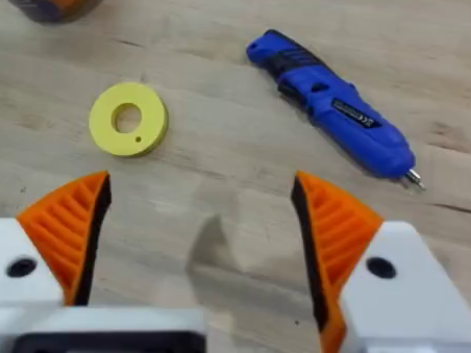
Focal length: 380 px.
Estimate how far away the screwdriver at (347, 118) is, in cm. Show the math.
True span ≈ 22.8 cm
Opposite edges: (261, 35), (419, 187)
Span in the image = √((419 − 261)² + (187 − 35)²) = 219 px
Distance = focal length × true span ÷ span in the image = 380 × 22.8 ÷ 219 = 39.6 cm
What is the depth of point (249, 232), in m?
0.404
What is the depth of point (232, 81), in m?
0.444
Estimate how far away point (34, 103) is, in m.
0.477
